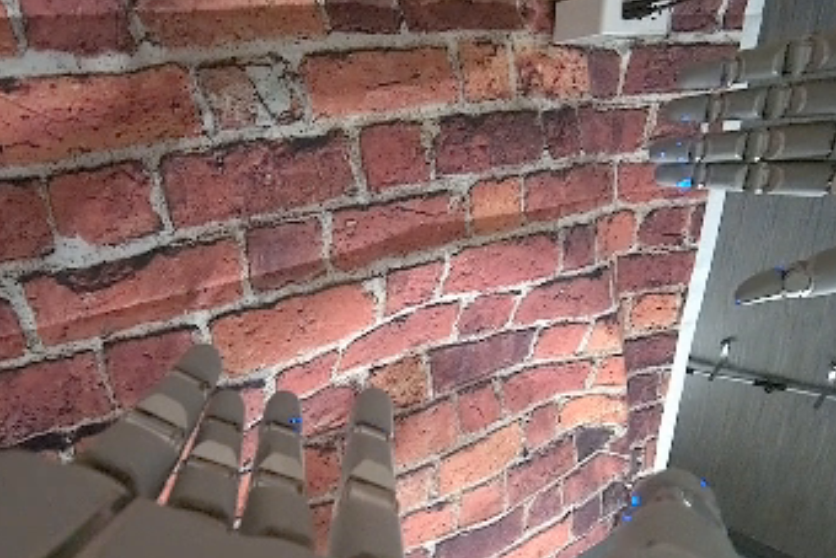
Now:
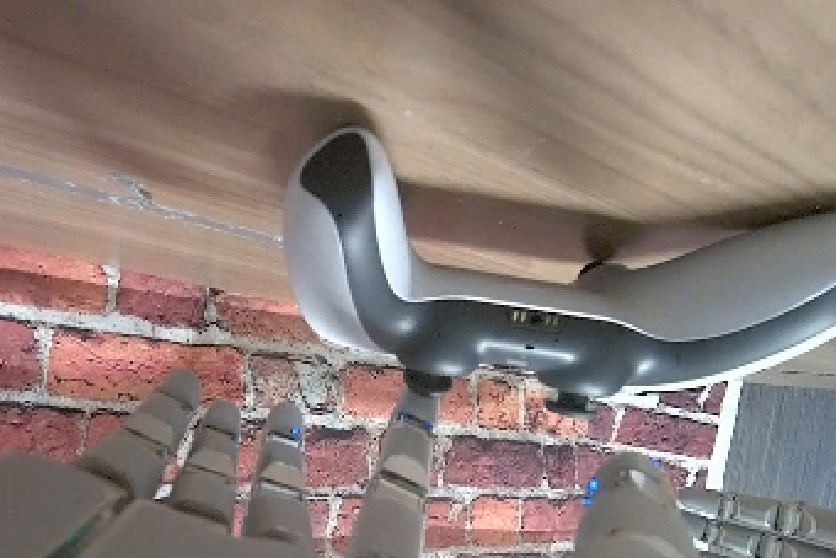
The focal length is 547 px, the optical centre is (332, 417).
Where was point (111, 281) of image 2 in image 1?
[12, 10]
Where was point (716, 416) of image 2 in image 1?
[737, 31]
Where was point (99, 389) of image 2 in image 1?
[46, 149]
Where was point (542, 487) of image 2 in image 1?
[543, 160]
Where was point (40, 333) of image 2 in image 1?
out of view
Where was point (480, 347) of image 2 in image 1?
moved
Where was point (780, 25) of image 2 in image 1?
out of view
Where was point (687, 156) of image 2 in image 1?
out of view
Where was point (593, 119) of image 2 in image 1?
out of view
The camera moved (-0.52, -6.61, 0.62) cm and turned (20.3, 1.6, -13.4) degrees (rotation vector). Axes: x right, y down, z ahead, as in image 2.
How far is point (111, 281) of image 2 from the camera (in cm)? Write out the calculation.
Match in image 1: (12, 10)
Lens distortion: small, but non-square pixels can throw off triangulation
Depth: about 50.3 cm
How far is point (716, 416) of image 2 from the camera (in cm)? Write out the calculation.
Match in image 1: (737, 31)
Lens distortion: small, but non-square pixels can throw off triangulation
Depth: about 94.5 cm
